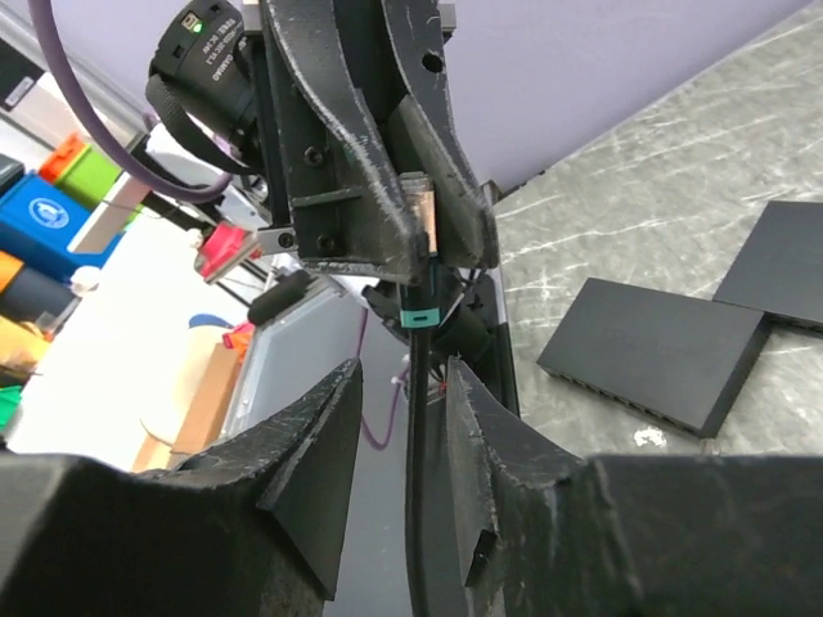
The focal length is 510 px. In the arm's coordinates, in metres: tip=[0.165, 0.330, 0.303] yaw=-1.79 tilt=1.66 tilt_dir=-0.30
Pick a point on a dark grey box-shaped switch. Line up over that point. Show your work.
Dark grey box-shaped switch: pixel (675, 356)
Going straight down, the gripper lands at: (415, 377)
Gap right in the picture ≈ 0.041 m
Gap up in the picture ≈ 0.158 m
Picture right, in the arm's axes = (cos(yaw), sin(yaw)) = (cos(-1.79), sin(-1.79)) = (-0.217, -0.976)
Picture up, in the arm's axes = (-sin(yaw), cos(yaw)) = (0.976, -0.217)
Move = gap right * picture right + gap up * picture up = 0.041 * (-0.217, -0.976) + 0.158 * (0.976, -0.217) = (0.145, -0.074) m
Target = tip + move = (0.165, 0.330) + (0.145, -0.074) = (0.310, 0.256) m
Distance to move = sqrt(0.145^2 + (-0.074)^2) = 0.163 m
Lined up before the move (within 0.02 m)? 0.163 >= 0.02, so no
